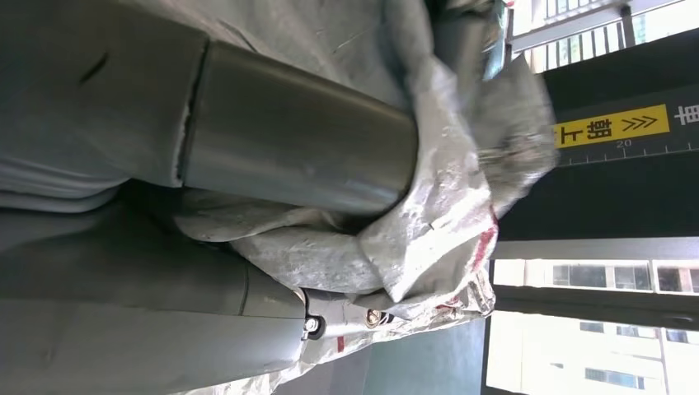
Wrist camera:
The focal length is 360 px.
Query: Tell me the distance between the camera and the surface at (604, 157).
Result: approximately 196mm
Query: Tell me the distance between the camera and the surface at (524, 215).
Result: approximately 208mm
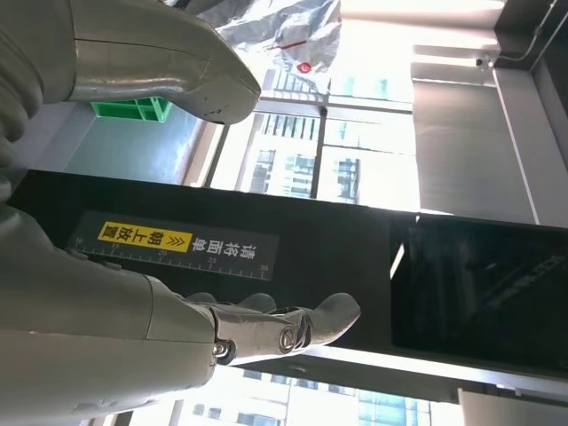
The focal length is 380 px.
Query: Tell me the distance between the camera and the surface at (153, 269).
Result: approximately 306mm
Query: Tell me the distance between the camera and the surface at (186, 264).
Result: approximately 309mm
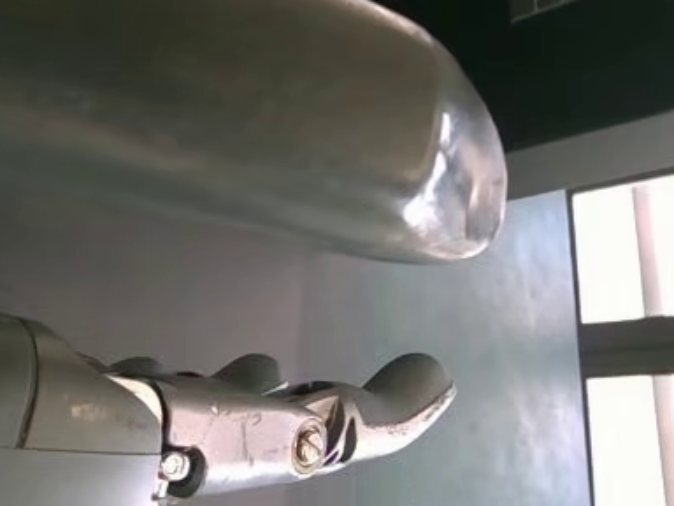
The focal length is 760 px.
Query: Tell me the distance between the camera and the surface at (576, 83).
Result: approximately 230mm
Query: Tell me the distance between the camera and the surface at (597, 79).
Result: approximately 227mm
